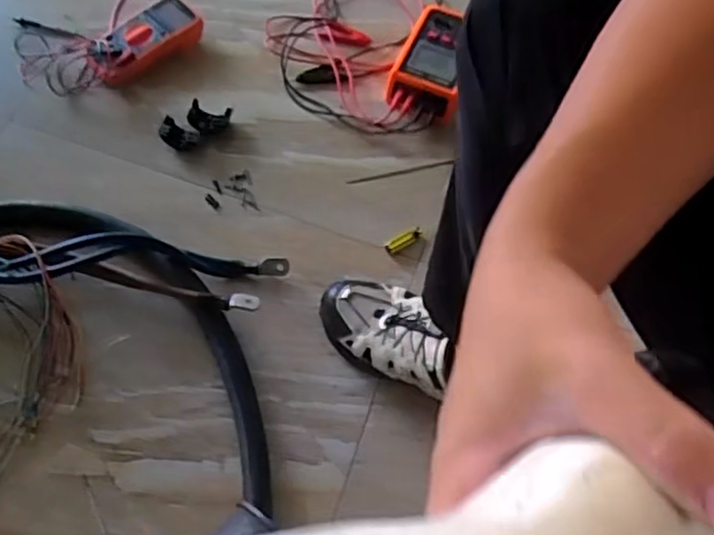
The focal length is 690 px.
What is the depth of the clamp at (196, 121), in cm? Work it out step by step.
Opposite edges: (164, 142), (231, 107)
True size ≈ 10.7 cm
Apparent size = √((231 − 164)² + (142 − 107)²) = 76 px
Depth = focal length × true size / apparent size = 690 × 10.7 / 76 = 97.1 cm
